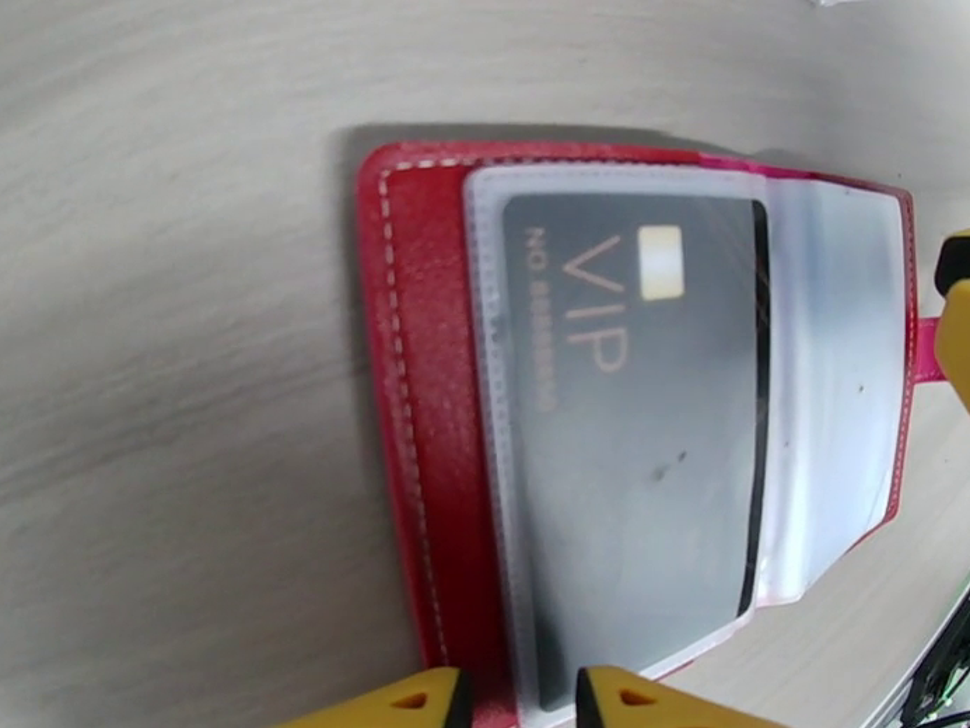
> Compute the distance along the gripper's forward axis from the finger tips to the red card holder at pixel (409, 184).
~0.8 in
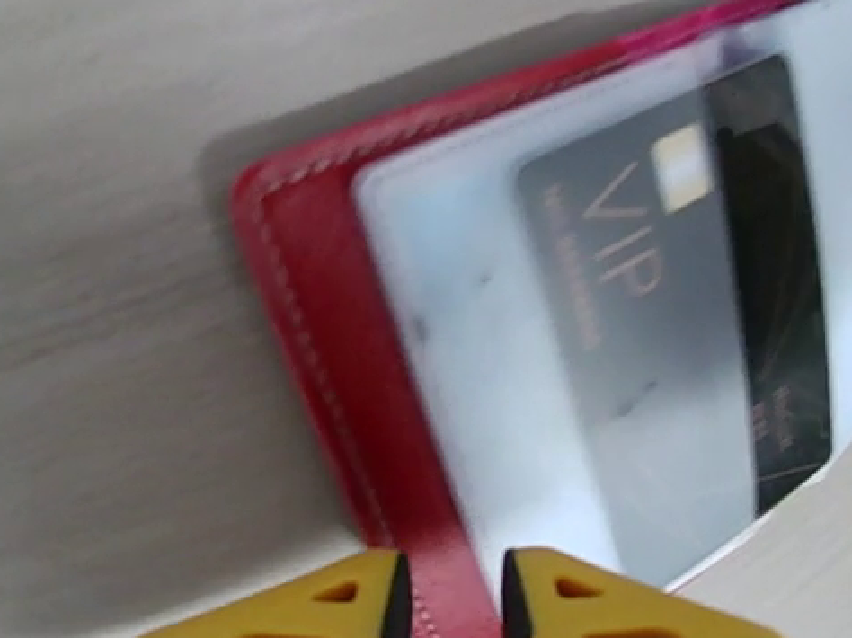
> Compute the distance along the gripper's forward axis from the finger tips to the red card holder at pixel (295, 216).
~0.9 in
